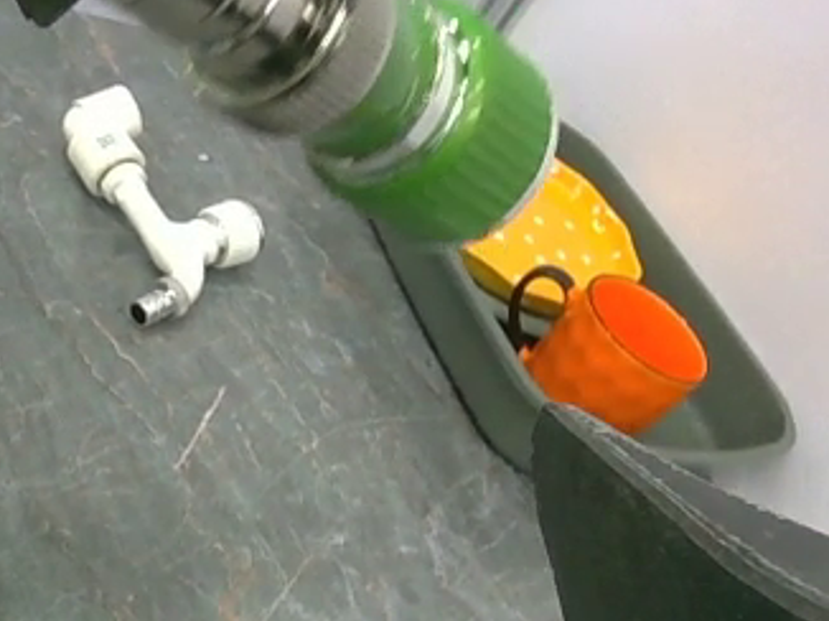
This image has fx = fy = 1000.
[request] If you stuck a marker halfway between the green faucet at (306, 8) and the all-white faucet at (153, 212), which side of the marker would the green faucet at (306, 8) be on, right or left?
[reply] right
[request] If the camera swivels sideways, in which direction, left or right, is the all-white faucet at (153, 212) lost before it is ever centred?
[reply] right
